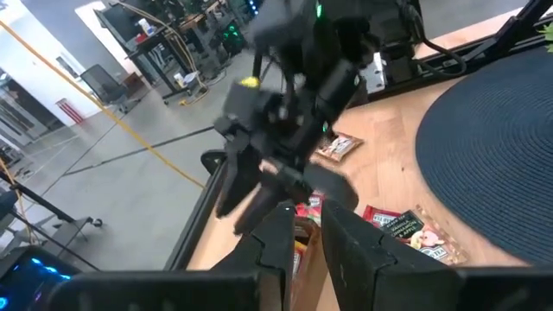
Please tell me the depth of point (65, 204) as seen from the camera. 326.1 cm
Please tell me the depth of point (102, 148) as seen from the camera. 428.1 cm
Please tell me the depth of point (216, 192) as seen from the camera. 53.9 cm
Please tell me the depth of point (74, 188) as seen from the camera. 352.1 cm
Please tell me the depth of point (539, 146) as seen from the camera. 31.3 cm
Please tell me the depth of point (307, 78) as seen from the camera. 26.0 cm
